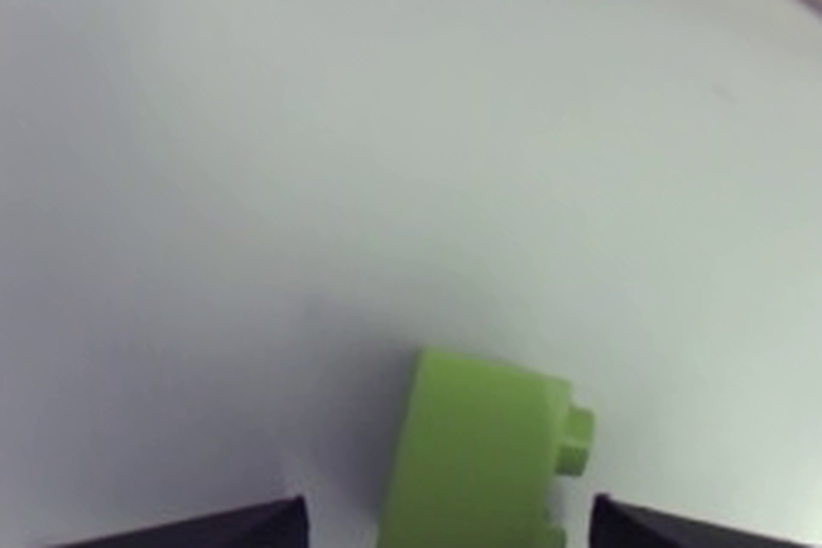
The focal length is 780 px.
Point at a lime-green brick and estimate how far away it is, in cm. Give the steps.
Position in the image: (474, 481)
Endpoints: (393, 467), (556, 505)
Size in pixels = √((556 - 393)² + (505 - 467)²) = 167 px
Physical size ≈ 2.1 cm
Distance = focal length × physical size / size in pixels = 780 × 2.1 / 167 = 9.8 cm
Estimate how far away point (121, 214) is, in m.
0.125
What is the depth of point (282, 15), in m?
0.127
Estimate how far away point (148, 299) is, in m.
0.124
